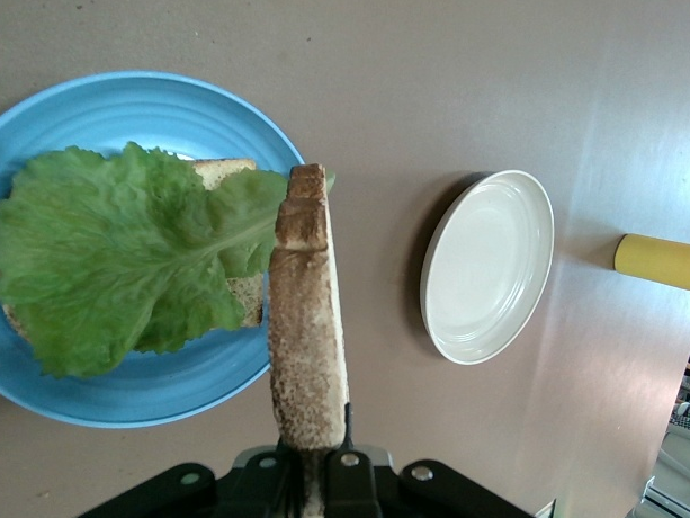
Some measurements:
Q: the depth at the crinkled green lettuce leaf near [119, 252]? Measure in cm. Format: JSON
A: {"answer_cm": 21.8}
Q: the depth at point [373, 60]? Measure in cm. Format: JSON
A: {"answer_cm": 32.0}
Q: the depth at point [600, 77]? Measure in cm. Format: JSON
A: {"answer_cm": 50.8}
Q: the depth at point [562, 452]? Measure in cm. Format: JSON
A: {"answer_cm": 73.2}
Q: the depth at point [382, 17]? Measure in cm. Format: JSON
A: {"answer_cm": 31.5}
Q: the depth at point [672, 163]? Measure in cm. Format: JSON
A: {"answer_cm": 70.7}
